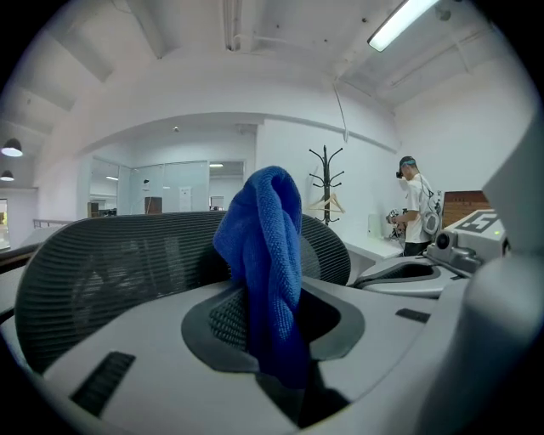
Query: I'd like the distance from the camera to the cloth at pixel column 267, row 255.
A: 0.142 metres B: 0.076 metres
Result: B: 0.076 metres
Query: How far from the camera would you say the spot at pixel column 201, row 220 is?
A: 0.294 metres B: 0.138 metres
Result: B: 0.138 metres
Query: Say how much deeper the spot at pixel column 354, row 209 sits than the spot at pixel column 178, row 267.
A: 0.641 metres B: 0.308 metres C: 1.338 metres
Result: C: 1.338 metres
Query: depth from camera for the spot at pixel column 279, row 159
A: 1.268 metres B: 2.707 metres
Result: A: 1.268 metres
Query: Estimate the camera's range to the spot at pixel column 254, row 315.
A: 0.310 metres B: 0.152 metres C: 0.633 metres D: 0.075 metres
Result: D: 0.075 metres
Query: How much distance separates the camera from the spot at pixel column 342, row 119?
A: 2.060 metres B: 1.320 metres
Result: B: 1.320 metres
Query: How far into the scene is the spot at pixel column 271, row 158, counting from the camera?
A: 3.434 metres B: 1.256 metres C: 2.077 metres
Result: B: 1.256 metres
Query: How far apart, point to point, are the spot at pixel column 342, row 119 and the cloth at pixel column 267, row 255?
A: 3.768 metres B: 2.012 metres C: 1.074 metres
Result: B: 2.012 metres
